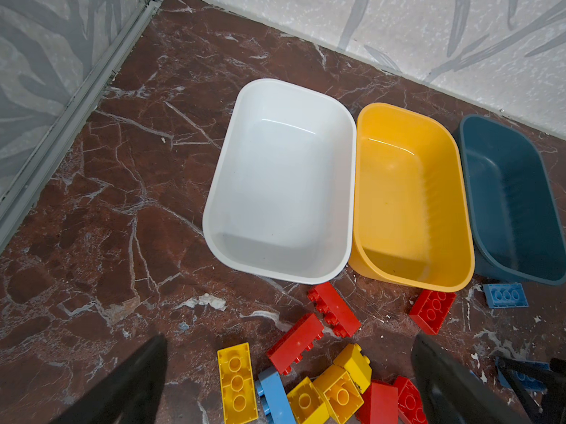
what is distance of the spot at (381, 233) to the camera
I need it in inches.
14.1 in
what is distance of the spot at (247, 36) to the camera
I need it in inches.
17.5 in
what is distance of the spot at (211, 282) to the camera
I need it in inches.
11.6 in
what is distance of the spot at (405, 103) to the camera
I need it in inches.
18.5 in
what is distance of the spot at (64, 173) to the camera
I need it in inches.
12.0 in
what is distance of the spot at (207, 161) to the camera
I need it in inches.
13.6 in
